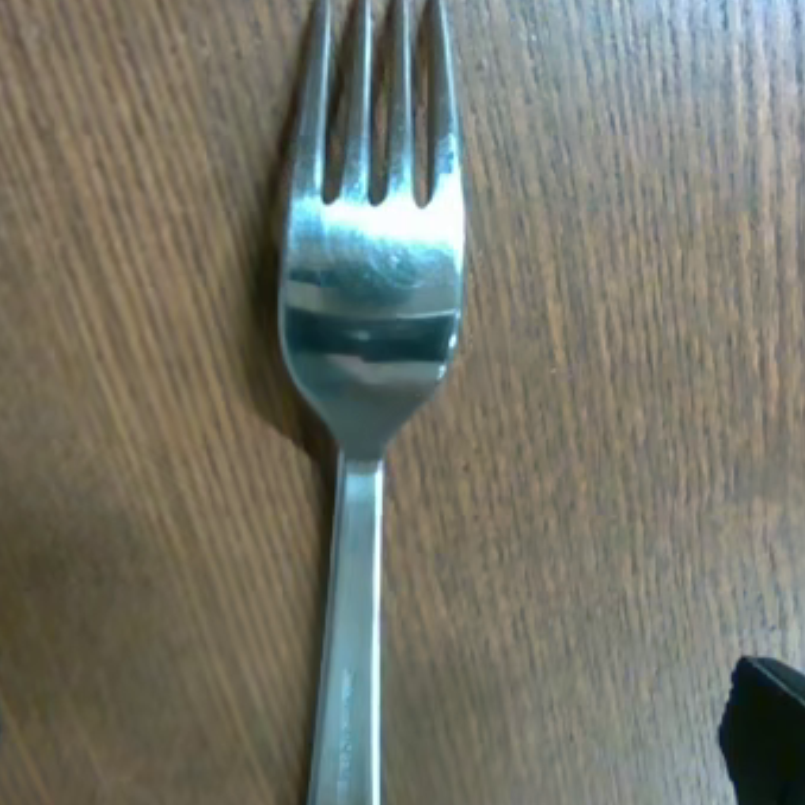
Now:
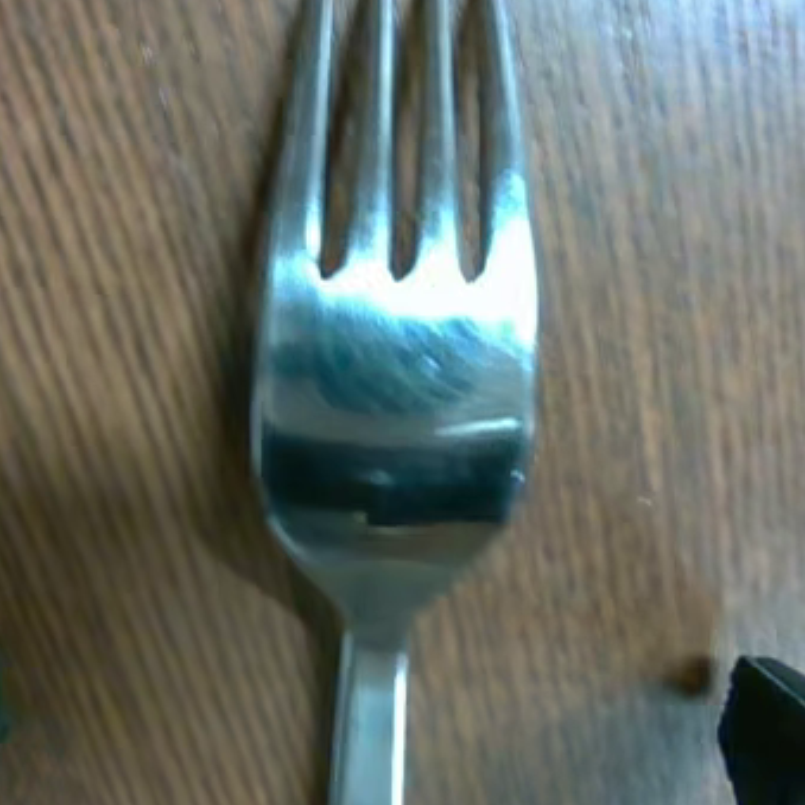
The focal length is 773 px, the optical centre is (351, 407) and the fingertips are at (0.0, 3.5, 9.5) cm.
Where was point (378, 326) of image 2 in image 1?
[362, 238]
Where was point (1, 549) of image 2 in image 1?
[96, 404]
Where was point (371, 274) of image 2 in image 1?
[357, 201]
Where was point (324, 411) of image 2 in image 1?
[326, 296]
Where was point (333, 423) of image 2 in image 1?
[331, 305]
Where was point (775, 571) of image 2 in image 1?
[647, 424]
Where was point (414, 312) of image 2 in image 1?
[385, 228]
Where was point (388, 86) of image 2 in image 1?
[368, 75]
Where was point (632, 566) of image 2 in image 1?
[544, 419]
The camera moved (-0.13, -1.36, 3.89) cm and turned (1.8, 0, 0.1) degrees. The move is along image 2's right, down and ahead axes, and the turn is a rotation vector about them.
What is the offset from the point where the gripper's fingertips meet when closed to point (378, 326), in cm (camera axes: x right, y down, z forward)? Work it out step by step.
In image 1: (362, 238)
Lens distortion: small
Without the rotation = (362, 238) rotated by (-1.8, 0, -0.1) degrees = (362, 263)
Shift in y = 263 - 326 = -63 px
Pixels from centre = 263 - 407 = -144 px
Depth = (focal length · move down - pixels from centre · move ahead) / shift = (773 · (-1.36) - (-144) · 3.89) / (-63) = (-1051.28 - (-560.16)) / (-63) = -491.12 / (-63) = 7.8 cm
Right of the camera = (x - centre x) · depth / focal length = (378 - 351) · 7.8 / 773 = 0.3 cm
Down from the camera = (y - centre y) · depth / focal length = (326 - 407) · 7.8 / 773 = -0.8 cm
Offset = (right, down, depth) - fingertips = (0.3, -0.8, 7.8) - (0.0, 3.5, 9.5) = (0.3, -4.3, -1.7) cm
Between the fingers? no
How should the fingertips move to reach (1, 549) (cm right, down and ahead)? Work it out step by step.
In image 1: (96, 404)
Lens distortion: small
Without the rotation = (96, 404) rotated by (-1.8, 0, -0.1) degrees = (96, 429)
Shift in y = 429 - 549 = -120 px
Pixels from centre = 429 - 407 = 22 px
Depth = (focal length · move down - pixels from centre · move ahead) / shift = (773 · (-1.36) - 22 · 3.89) / (-120) = (-1051.28 - 85.58) / (-120) = -1136.86 / (-120) = 9.5 cm
Right of the camera = (x - centre x) · depth / focal length = (1 - 351) · 9.5 / 773 = -4.3 cm
Down from the camera = (y - centre y) · depth / focal length = (549 - 407) · 9.5 / 773 = 1.7 cm
Offset = (right, down, depth) - fingertips = (-4.3, 1.7, 9.5) - (0.0, 3.5, 9.5) = (-4.3, -1.8, 0.0) cm
Between the fingers? maybe
